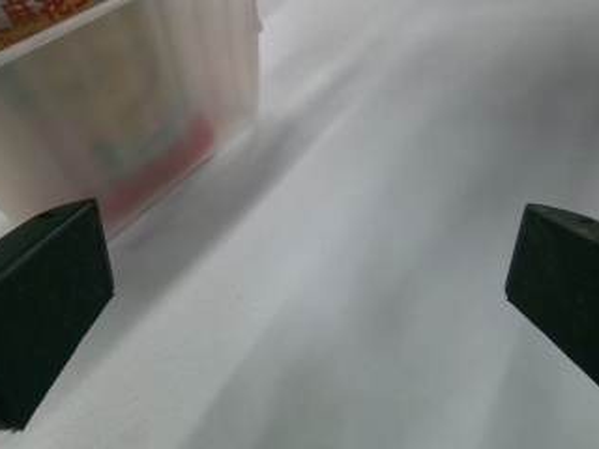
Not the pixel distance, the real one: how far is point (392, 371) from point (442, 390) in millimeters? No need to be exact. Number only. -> 17
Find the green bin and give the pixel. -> Can't see any green bin
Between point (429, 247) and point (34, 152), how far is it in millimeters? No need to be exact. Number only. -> 150
